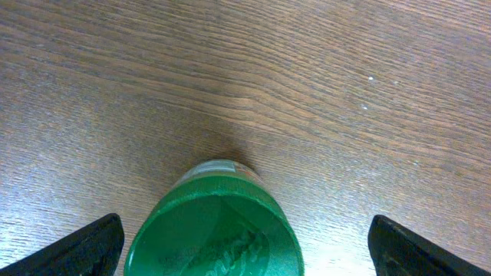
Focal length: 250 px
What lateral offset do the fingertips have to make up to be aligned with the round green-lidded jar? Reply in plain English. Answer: Around 0.4 inches to the left.
